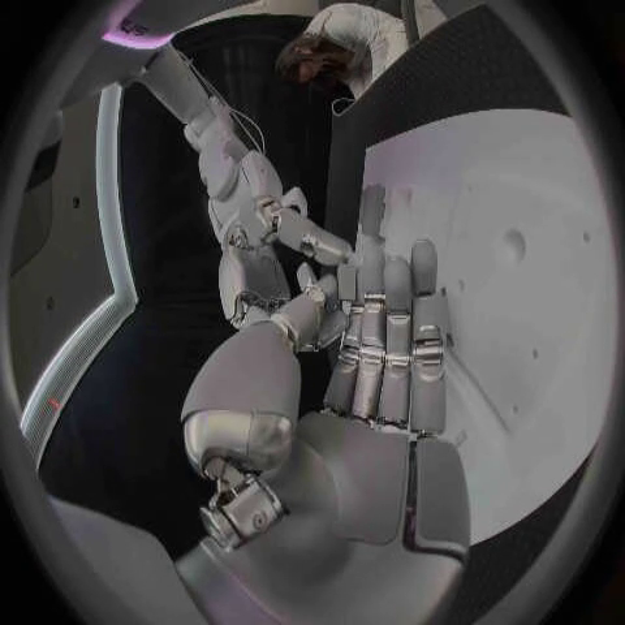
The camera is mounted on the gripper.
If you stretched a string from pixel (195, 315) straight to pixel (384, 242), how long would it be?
1499 mm
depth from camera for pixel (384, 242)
225 mm
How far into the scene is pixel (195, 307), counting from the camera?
1317 mm
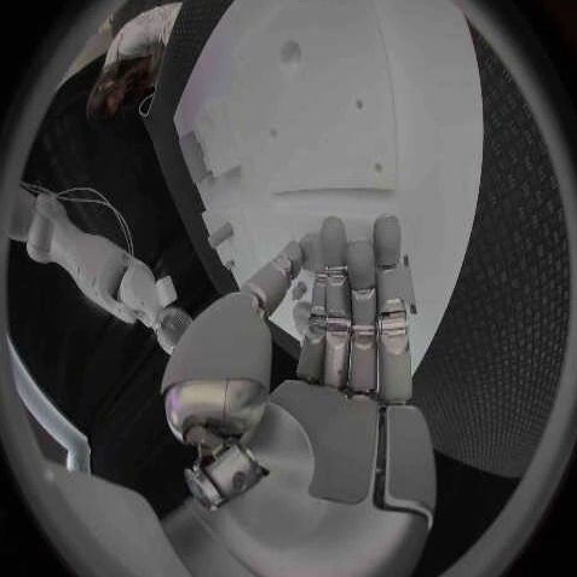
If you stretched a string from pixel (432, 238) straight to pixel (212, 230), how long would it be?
314 mm
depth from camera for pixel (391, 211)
90 mm
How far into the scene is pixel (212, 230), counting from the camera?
280 mm
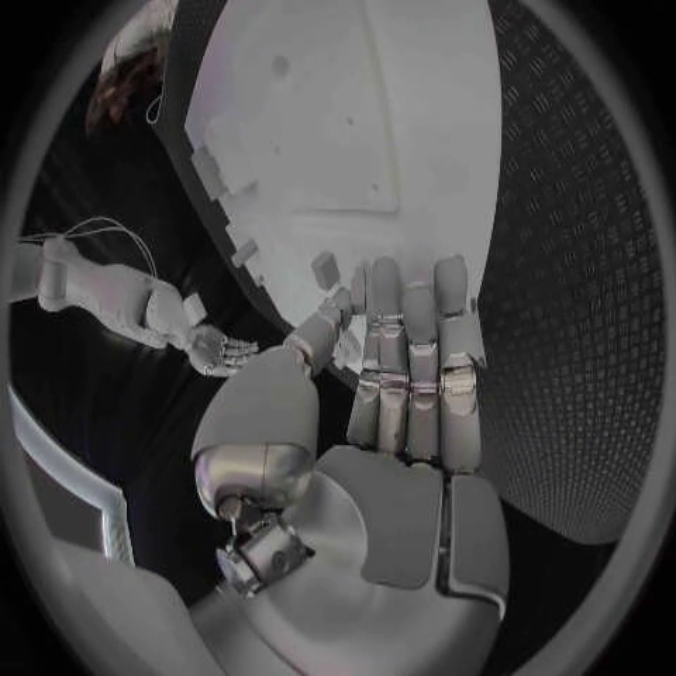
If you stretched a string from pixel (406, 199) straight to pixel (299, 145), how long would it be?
75 mm
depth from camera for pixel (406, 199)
92 mm
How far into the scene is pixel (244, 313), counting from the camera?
1345 mm
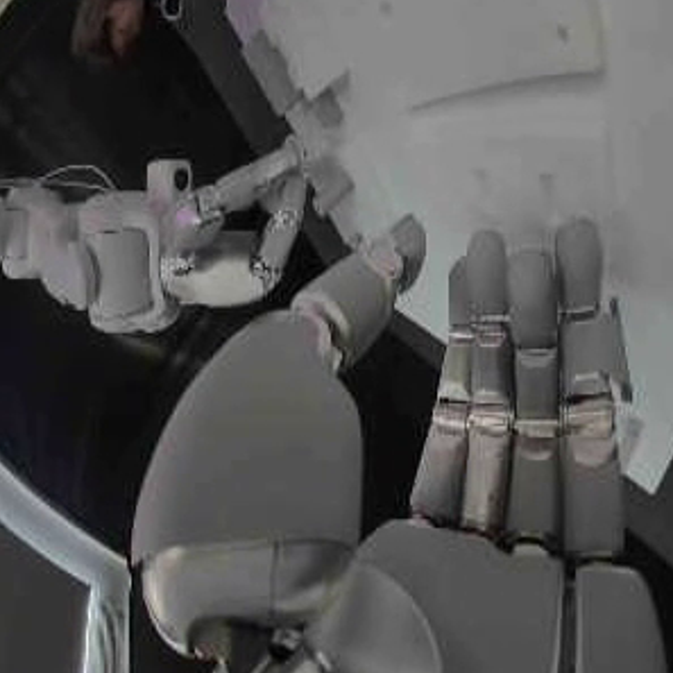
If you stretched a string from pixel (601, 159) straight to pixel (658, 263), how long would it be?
42 mm
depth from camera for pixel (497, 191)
128 mm
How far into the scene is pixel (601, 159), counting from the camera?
73 mm
